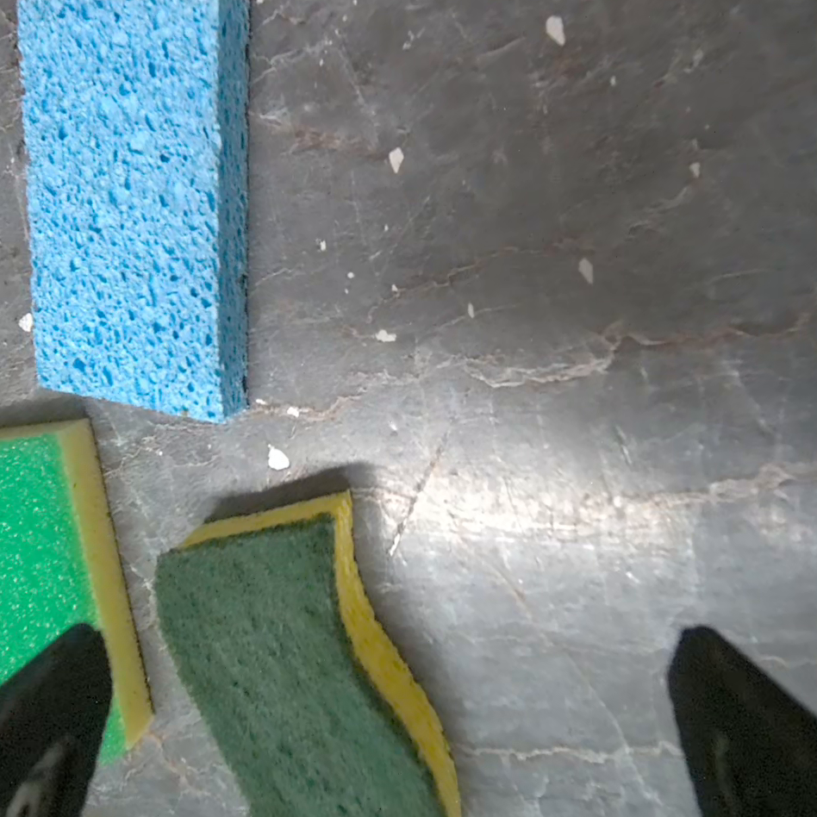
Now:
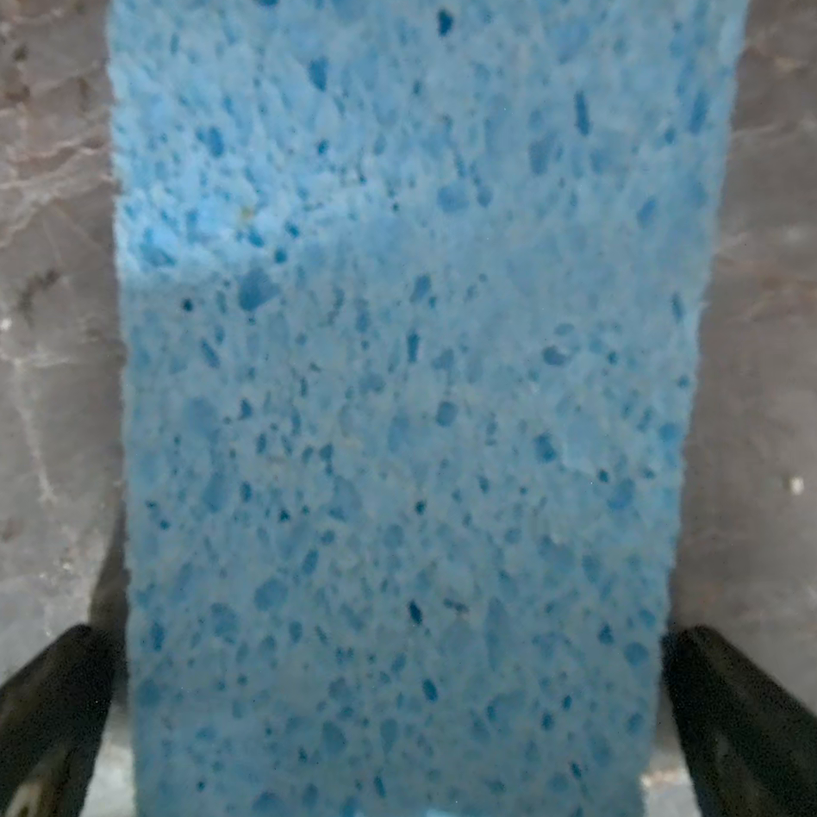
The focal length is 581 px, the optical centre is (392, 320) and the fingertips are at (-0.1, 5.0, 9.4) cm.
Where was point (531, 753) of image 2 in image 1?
[169, 353]
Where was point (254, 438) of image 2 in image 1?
[66, 194]
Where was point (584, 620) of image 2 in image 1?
[184, 285]
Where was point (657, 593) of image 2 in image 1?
[210, 273]
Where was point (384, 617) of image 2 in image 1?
[113, 278]
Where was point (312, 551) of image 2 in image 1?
[86, 245]
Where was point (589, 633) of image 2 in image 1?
[187, 292]
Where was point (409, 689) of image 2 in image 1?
[123, 314]
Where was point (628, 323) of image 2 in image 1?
[189, 143]
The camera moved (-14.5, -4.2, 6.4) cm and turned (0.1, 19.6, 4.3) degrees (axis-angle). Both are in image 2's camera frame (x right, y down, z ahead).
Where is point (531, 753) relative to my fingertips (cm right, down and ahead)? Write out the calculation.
In image 1: (169, 353)
Lens distortion: small
With the camera's turn undone = (169, 353) rotated by (-0.1, -19.6, -4.3) degrees = (-101, 391)
Disparity in x = -101 − 531 = -632 px
Pixels from centre = -101 − 392 = -493 px
Depth = (focal length × move right − pixels from centre × move ahead) / disparity = (581 × (-14.5) − (-493) × 6.4) / (-632) = (-8424.5 − (-3155.2)) / (-632) = -5269.3 / (-632) = 8.3 cm
Right of the camera ≈ 2.0 cm
Down from the camera ≈ 5.8 cm
Offset = (right, down, depth) − fingertips = (2.0, 5.8, 8.3) − (-0.1, 5.0, 9.4) = (2.1, 0.8, -1.1) cm
Would closing now pinch that exact spot? maybe
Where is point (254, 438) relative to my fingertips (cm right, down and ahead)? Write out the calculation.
In image 1: (66, 194)
Lens distortion: small
With the camera's turn undone = (66, 194) rotated by (-0.1, -19.6, -4.3) degrees = (-287, 196)
Disparity in x = -287 − 254 = -541 px
Pixels from centre = -287 − 392 = -679 px
Depth = (focal length × move right − pixels from centre × move ahead) / disparity = (581 × (-14.5) − (-679) × 6.4) / (-541) = (-8424.5 − (-4345.6)) / (-541) = -4078.9 / (-541) = 7.5 cm
Right of the camera = (x − centre x) × depth / focal length = (254 − 392) × 7.5 / 581 = -1.8 cm
Down from the camera = (y − centre y) × depth / focal length = (438 − 320) × 7.5 / 581 = 1.5 cm
Offset = (right, down, depth) − fingertips = (-1.8, 1.5, 7.5) − (-0.1, 5.0, 9.4) = (-1.7, -3.5, -1.9) cm
Would closing now pinch that exact spot? no
